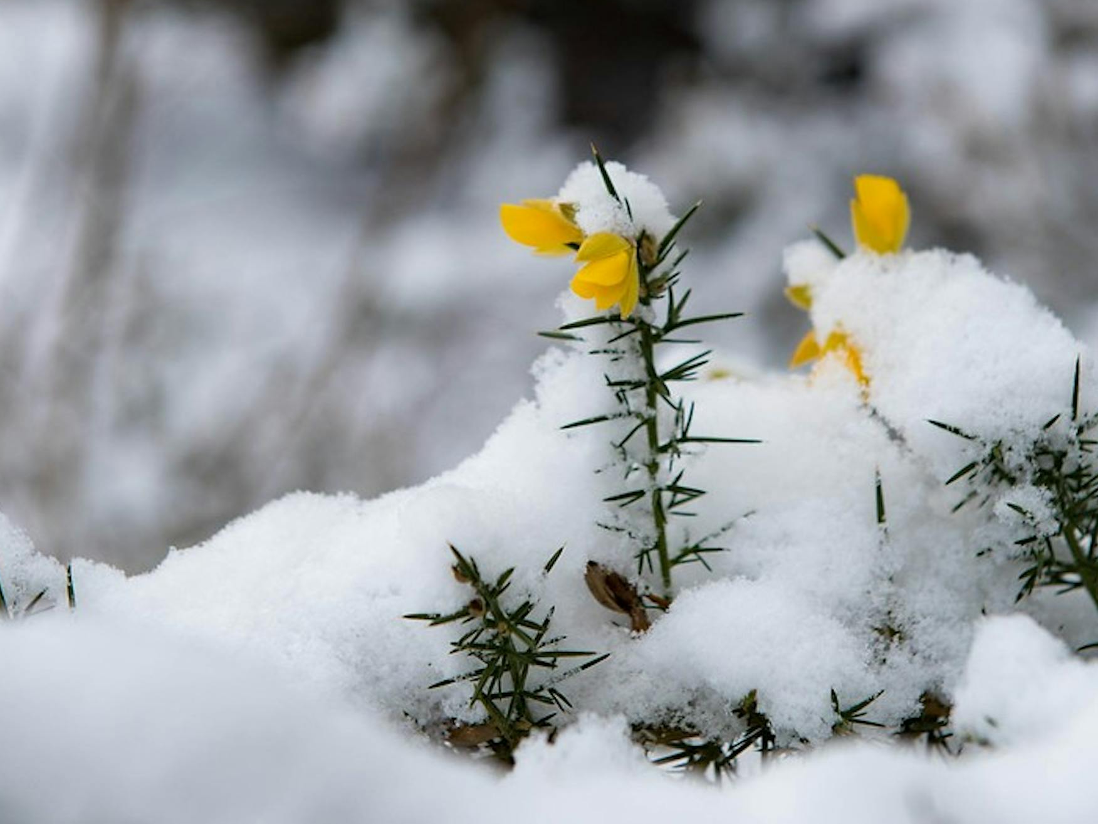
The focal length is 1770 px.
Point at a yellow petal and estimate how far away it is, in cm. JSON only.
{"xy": [540, 227], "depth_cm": 32.1}
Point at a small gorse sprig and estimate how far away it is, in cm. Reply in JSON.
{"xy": [632, 365], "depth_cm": 31.7}
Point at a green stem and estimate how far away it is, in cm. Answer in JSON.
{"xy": [653, 450], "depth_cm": 31.3}
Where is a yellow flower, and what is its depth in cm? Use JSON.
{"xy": [608, 272], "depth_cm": 30.5}
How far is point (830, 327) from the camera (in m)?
0.363
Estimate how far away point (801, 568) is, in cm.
31.8
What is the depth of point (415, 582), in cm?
30.7
